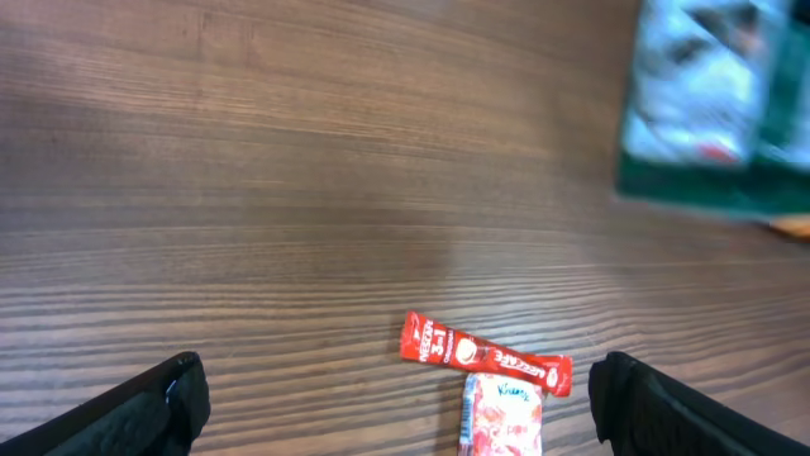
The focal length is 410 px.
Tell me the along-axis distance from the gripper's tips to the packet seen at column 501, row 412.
The packet seen at column 501, row 412 is 12.6 centimeters ahead.
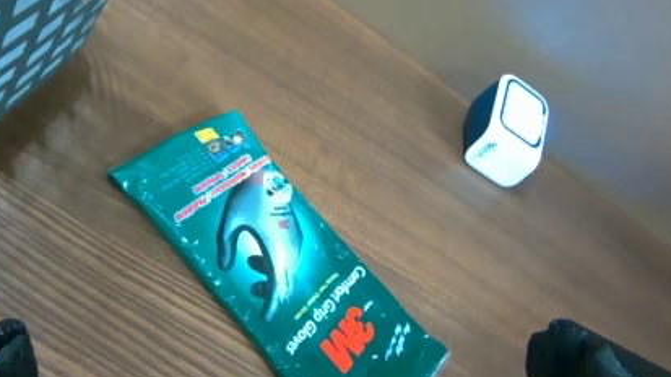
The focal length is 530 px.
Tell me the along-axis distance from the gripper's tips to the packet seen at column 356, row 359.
The packet seen at column 356, row 359 is 23.1 centimeters ahead.
